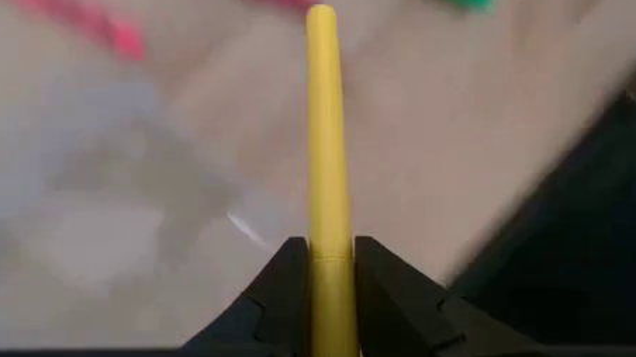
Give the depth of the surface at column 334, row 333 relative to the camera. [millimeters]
90
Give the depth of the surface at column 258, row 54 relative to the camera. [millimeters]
238
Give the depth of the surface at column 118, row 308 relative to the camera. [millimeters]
238
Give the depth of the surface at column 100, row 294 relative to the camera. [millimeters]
234
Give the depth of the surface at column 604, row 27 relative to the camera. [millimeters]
300
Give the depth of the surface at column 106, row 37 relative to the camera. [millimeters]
215
